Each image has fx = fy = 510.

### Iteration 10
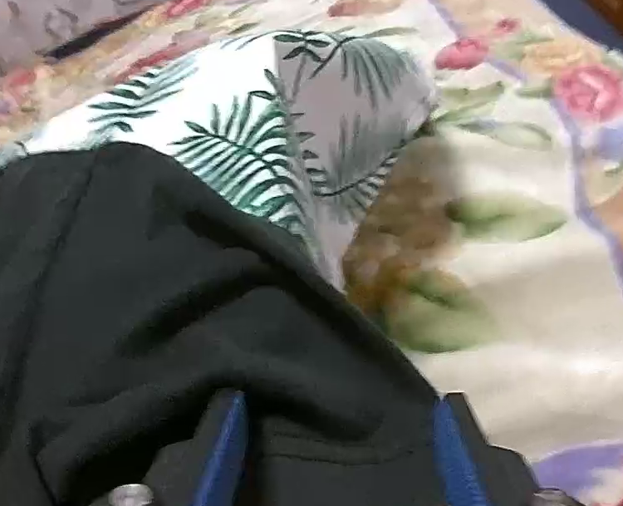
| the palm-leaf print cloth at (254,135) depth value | 199 millimetres |
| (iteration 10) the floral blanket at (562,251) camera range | 408 millimetres |
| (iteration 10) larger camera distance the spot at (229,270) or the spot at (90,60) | the spot at (90,60) |

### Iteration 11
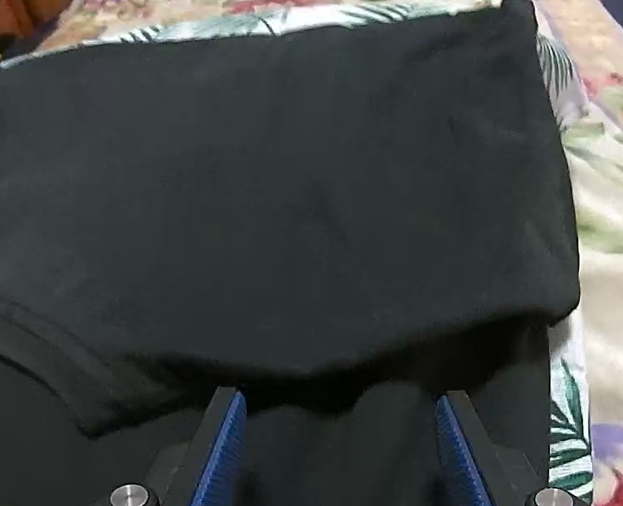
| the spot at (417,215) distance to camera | 173 millimetres |

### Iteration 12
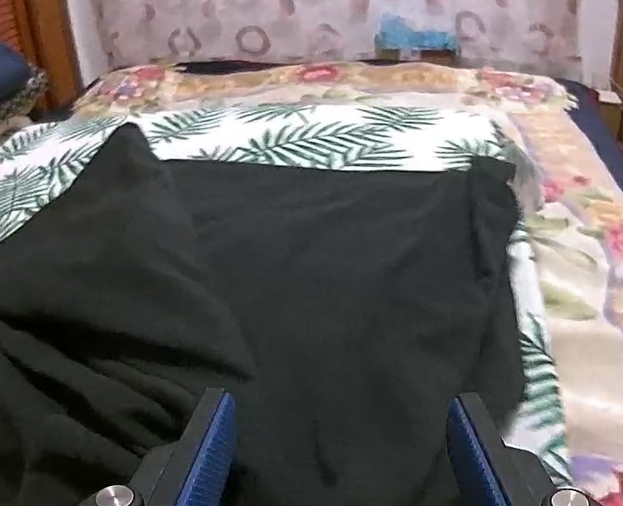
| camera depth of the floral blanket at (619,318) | 569 millimetres |
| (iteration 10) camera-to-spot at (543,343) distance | 367 millimetres |
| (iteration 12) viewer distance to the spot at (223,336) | 200 millimetres |
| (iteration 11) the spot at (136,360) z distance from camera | 164 millimetres |
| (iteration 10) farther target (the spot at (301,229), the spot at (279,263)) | the spot at (301,229) |
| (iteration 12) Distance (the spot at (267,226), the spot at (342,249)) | 48 millimetres |
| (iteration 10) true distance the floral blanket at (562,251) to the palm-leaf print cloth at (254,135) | 321 millimetres |
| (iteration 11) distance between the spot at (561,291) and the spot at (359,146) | 101 millimetres |
